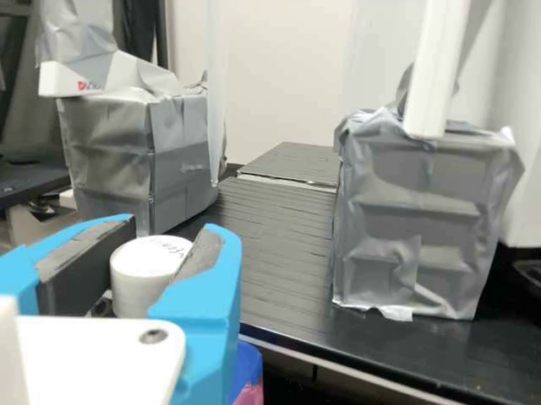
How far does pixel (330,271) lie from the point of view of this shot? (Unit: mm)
279 millimeters.

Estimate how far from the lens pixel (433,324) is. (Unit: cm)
22.6 centimeters.

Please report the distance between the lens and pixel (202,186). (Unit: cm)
35.7 centimeters.

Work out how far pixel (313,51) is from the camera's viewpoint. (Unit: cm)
102.0 centimeters.

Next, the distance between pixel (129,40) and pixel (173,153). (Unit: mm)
1062 millimeters.

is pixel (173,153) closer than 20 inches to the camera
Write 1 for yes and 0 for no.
1

